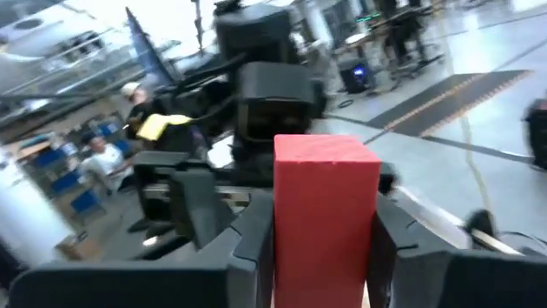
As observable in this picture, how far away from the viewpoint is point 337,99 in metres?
5.176

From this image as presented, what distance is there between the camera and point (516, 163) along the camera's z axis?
1.860 metres

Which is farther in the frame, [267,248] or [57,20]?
[57,20]

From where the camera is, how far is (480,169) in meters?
1.970

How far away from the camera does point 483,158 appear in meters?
2.059

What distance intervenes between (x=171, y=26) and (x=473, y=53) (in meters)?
4.446

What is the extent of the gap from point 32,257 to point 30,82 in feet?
9.212

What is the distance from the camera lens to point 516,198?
1.606 meters

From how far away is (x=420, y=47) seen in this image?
466.2cm

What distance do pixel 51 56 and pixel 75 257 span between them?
10.459 feet

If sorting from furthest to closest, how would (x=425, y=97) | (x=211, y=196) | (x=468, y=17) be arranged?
(x=468, y=17) > (x=425, y=97) > (x=211, y=196)

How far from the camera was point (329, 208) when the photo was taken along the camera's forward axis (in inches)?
3.36

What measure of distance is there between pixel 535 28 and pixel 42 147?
767.3cm

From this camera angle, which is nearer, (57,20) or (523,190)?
(523,190)

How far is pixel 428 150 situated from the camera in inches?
98.02

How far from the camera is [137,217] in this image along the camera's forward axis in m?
1.226

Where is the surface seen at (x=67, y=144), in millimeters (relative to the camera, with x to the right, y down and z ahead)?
(-3461, -152, 4713)

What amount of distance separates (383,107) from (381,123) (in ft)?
1.938

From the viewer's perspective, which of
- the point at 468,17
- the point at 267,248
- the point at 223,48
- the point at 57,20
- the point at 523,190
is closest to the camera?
the point at 267,248

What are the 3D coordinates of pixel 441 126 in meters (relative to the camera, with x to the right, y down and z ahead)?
(1.676, -0.272, 2.769)

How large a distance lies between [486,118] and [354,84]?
8.853 ft

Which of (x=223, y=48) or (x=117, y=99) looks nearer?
(x=223, y=48)

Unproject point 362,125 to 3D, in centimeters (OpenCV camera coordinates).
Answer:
(118.3, -37.4, 372.5)
